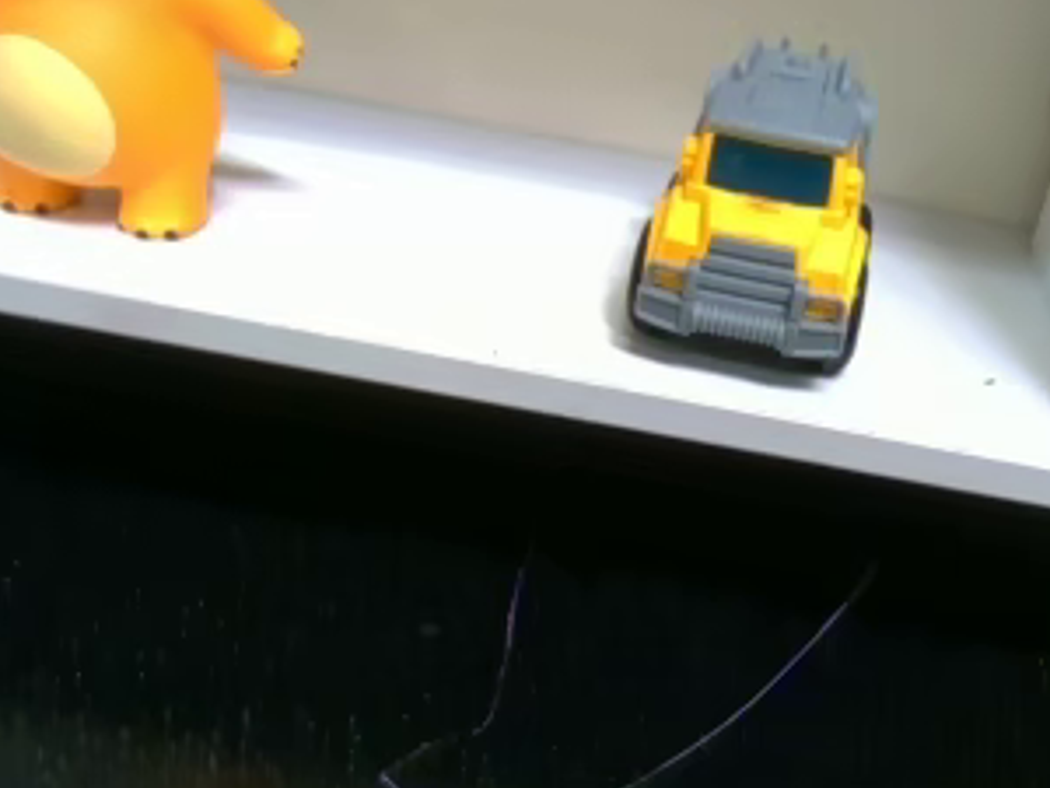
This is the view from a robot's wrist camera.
Question: To slide the orange toy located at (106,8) toward the centre of the photo, which side of it should I push, right or left?
Answer: left

Question: Is the truck more or less of a hazard to an arm working on the left side of the view than to one on the right?
Answer: less

Question: For a grab at the centre of this view, which way would the grab be too far relative to the orange toy, right or left?
Answer: right

Question: If this photo were rotated 180 degrees, would the truck end up left of centre?
Answer: yes

Question: Ranking the objects by how close they appear to the image's bottom edge, closest first, does the truck rank above the orange toy?
Answer: yes

